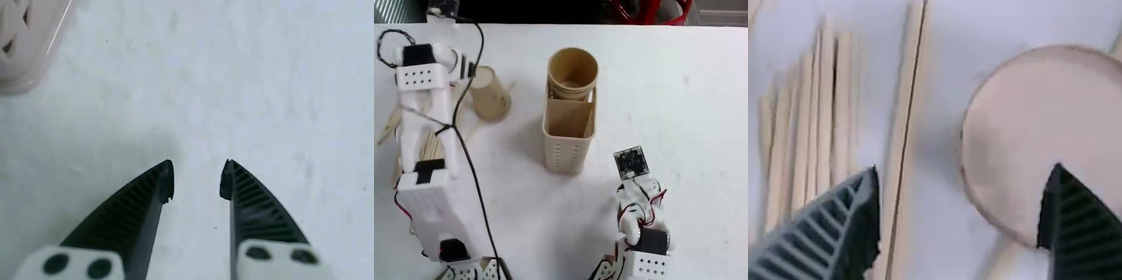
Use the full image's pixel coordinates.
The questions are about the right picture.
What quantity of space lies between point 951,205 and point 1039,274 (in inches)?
1.81

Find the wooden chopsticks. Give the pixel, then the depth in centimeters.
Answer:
(805,144), 24.7 centimeters

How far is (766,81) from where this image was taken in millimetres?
253

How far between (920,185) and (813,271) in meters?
0.146

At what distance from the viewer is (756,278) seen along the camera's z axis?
0.312 ft

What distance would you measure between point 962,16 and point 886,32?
0.035m

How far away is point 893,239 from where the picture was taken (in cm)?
24.6

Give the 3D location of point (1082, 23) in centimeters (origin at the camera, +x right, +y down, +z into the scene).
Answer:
(6.4, -5.0, 23.6)

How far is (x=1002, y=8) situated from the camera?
0.786ft

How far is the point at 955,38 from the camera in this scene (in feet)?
0.792

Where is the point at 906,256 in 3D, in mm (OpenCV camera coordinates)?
(-13, 51, 245)

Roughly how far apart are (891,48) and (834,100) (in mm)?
36

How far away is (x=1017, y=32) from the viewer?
23.9 cm

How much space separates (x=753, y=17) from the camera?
0.253 meters

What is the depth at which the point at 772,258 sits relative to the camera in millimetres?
98
